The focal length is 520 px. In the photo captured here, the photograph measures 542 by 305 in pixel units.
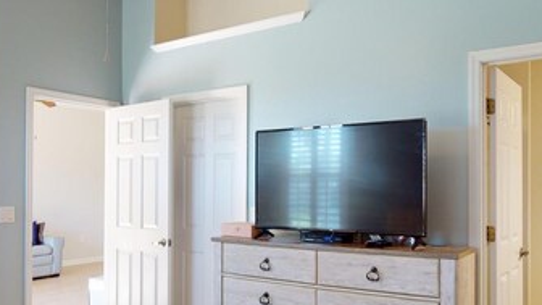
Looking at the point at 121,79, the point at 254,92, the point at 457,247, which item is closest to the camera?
the point at 457,247

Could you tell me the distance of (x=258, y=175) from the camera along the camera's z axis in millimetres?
3327

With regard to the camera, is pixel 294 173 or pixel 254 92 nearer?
pixel 294 173

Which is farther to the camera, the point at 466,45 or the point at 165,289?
the point at 165,289

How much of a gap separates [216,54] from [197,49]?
0.72ft

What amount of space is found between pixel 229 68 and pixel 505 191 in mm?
2056

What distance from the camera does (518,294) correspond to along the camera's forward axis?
3.36 m

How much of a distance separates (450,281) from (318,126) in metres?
1.16

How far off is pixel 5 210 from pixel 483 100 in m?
3.22

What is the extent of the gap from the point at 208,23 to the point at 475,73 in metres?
2.52

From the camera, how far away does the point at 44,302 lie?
579 centimetres

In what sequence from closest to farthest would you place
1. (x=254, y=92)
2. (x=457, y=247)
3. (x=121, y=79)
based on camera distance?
(x=457, y=247) → (x=254, y=92) → (x=121, y=79)

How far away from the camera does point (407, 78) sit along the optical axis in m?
3.16

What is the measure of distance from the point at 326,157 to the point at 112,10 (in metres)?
2.64

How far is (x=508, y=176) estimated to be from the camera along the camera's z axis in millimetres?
3240

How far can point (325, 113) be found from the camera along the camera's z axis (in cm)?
344

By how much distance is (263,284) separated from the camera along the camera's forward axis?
305cm

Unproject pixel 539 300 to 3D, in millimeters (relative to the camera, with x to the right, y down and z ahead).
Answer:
(2353, 1309, 4630)

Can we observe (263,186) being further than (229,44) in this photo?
No

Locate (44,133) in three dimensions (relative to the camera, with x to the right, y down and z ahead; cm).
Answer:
(-371, -31, 841)

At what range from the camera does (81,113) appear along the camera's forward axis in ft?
29.3

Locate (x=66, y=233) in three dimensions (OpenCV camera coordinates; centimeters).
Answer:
(-343, 136, 856)

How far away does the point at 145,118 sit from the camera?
417 cm
